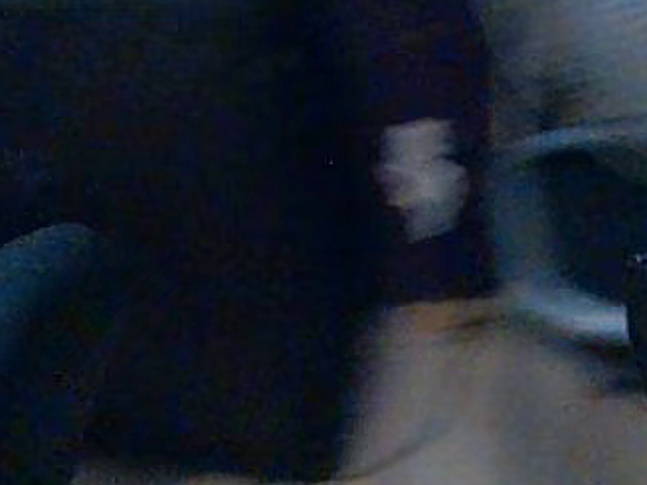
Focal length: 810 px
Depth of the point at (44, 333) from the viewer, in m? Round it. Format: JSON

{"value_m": 0.08}

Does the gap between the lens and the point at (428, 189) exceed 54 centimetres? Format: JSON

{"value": true}

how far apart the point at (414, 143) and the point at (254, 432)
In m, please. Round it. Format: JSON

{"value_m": 0.34}

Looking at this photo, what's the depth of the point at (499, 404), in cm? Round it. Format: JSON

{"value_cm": 97}

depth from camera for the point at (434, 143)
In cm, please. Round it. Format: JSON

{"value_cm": 85}

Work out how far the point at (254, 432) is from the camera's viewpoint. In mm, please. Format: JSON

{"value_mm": 840}

